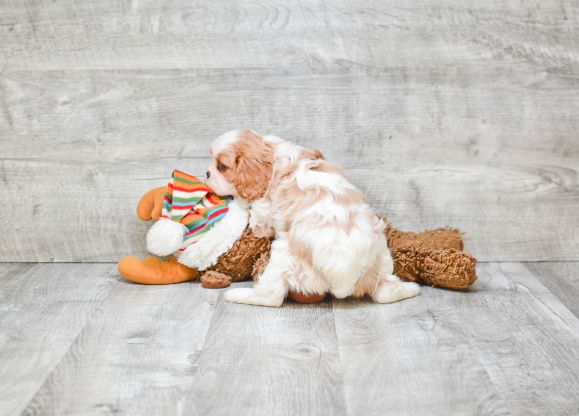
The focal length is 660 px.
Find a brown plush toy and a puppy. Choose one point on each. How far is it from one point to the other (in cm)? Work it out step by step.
Brown plush toy: pixel (254, 257), depth ≈ 85.1 cm
Puppy: pixel (305, 221), depth ≈ 76.6 cm
Difference in the image plane ≈ 7.9 cm
Depth difference = 85.1 - 76.6 = 8.5 cm
Straight-line distance = sqrt(difference in the image plane^2 + depth difference^2) = sqrt(7.9^2 + 8.5^2) = 11.6 cm
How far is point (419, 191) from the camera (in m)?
0.932
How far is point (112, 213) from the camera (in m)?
0.930
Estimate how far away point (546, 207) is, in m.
0.945
